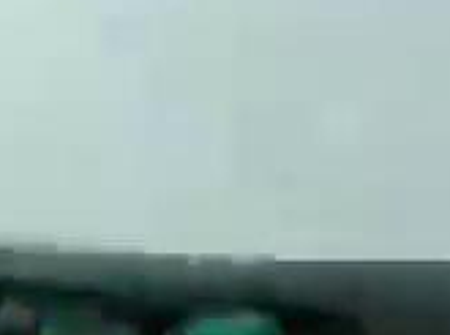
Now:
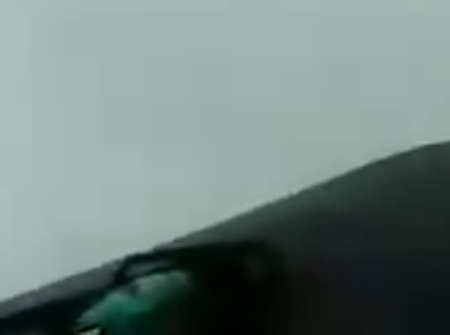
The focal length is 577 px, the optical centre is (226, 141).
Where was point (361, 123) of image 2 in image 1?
[432, 221]
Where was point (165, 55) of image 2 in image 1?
[288, 94]
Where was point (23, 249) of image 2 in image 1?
[88, 208]
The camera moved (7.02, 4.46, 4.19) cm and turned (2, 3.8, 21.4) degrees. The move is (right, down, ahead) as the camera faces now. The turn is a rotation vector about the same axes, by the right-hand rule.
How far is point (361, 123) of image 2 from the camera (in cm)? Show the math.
Same point in image 1: (432, 221)
Lens distortion: too large to triangulate
Depth ≈ 56.0 cm
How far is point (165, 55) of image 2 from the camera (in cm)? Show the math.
Same point in image 1: (288, 94)
Lens distortion: small
Without the rotation = (288, 94) rotated by (-2, -3.8, -21.4) degrees = (233, 102)
Parallax in x = 233 − 165 = 68 px
Pixels from centre = 233 − 226 = 7 px
Depth = (focal length × move right − pixels from centre × move ahead) ÷ parallax = (577 × 7.02 − 7 × 4.19) ÷ 68 = (4050.54 − 29.33) ÷ 68 = 4021.21 ÷ 68 = 59.1 cm
